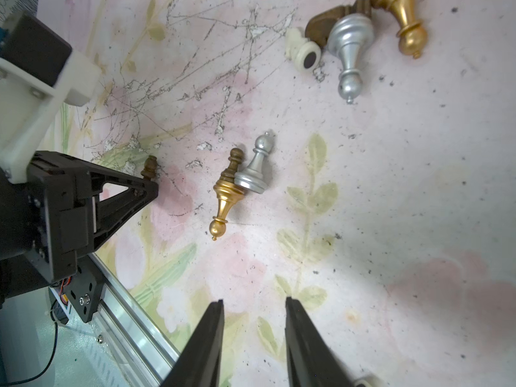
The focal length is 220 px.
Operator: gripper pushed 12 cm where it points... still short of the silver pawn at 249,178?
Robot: No
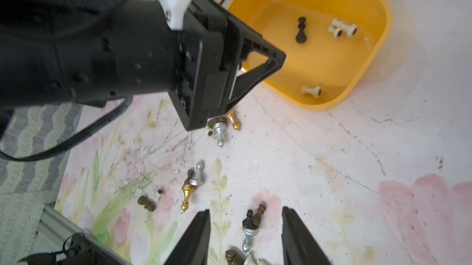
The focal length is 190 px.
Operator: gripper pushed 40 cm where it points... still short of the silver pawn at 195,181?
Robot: No
